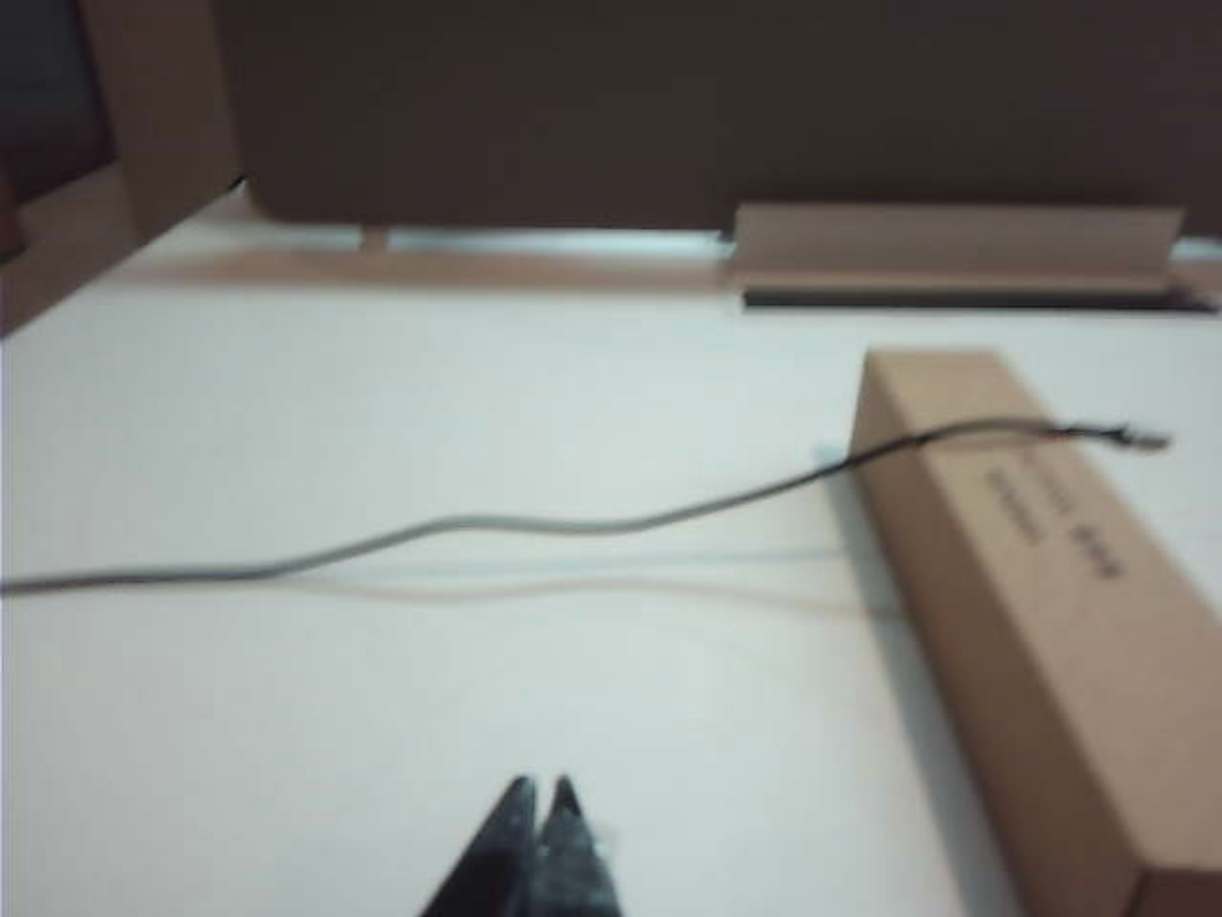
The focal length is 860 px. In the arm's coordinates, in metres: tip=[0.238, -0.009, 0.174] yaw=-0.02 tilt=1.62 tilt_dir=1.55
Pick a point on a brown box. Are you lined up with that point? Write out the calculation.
Brown box: at (1041, 612)
Going straight down, the gripper lands: below the image
Gap right in the image ≈ 0.134 m
Gap up in the image ≈ 0.152 m
Image right, in the arm's axes = (cos(yaw), sin(yaw)) = (cos(-0.02), sin(-0.02)) = (1.000, -0.020)
Image up, in the arm's axes = (-sin(yaw), cos(yaw)) = (0.020, 1.000)
Move = gap right × image right + gap up × image up = 0.134 × (1.000, -0.020) + 0.152 × (0.020, 1.000) = (0.137, 0.149) m
Goal = tip + move = (0.238, -0.009) + (0.137, 0.149) = (0.375, 0.140) m
Length of the move = √(0.137² + 0.149²) = 0.202 m
Lined up (within 0.02 m)? 0.202 ≥ 0.02, so no
